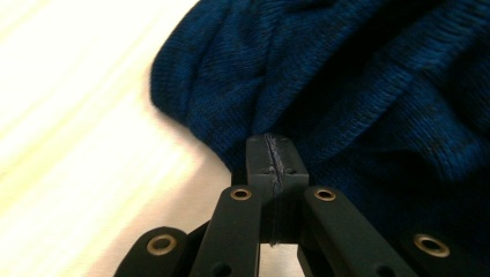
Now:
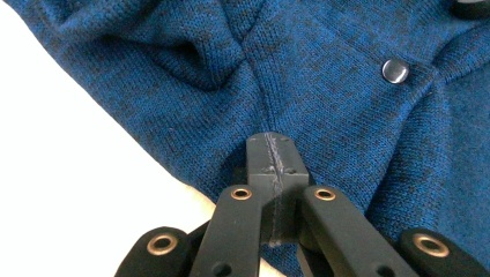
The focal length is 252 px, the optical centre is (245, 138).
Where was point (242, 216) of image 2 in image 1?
on the gripper
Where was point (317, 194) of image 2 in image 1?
on the gripper
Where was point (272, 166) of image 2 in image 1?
moved
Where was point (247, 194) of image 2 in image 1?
on the gripper
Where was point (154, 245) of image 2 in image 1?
on the gripper
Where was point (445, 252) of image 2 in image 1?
on the gripper
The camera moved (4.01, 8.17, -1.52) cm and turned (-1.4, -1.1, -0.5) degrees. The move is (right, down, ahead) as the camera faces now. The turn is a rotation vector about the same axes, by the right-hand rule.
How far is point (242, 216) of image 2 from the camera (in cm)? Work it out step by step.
Same point in image 1: it moves with the camera, so can't triangulate
Estimated depth ≈ 6.3 cm
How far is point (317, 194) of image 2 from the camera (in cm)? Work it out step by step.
Same point in image 1: it moves with the camera, so can't triangulate
Estimated depth ≈ 7.2 cm
